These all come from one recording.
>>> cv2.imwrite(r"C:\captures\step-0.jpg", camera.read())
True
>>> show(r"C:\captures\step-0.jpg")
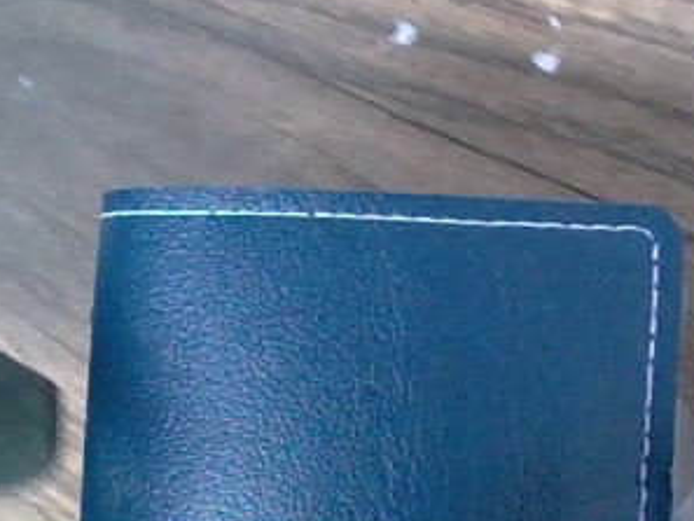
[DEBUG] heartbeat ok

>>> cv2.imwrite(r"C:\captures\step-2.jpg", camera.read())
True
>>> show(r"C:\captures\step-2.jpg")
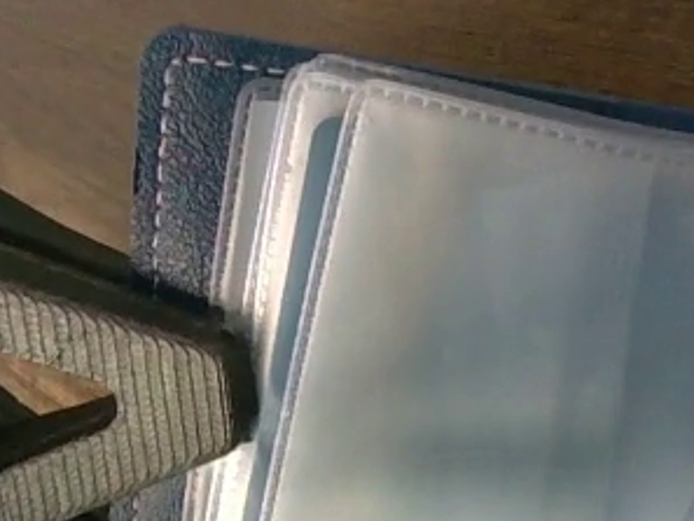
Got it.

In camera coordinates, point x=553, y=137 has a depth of 9.9 centimetres.
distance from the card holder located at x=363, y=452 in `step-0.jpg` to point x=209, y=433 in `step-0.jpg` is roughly 1.8 centimetres
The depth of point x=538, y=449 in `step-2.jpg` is 11.0 centimetres.
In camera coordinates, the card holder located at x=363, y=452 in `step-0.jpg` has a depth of 10.3 centimetres.
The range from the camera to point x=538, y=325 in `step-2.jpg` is 10.5 centimetres.
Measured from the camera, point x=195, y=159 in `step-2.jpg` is 11.0 centimetres away.
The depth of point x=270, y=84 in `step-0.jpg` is 21.2 centimetres.
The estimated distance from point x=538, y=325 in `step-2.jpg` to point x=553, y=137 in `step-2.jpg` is 2.2 centimetres.
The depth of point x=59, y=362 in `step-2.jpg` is 11.3 centimetres.
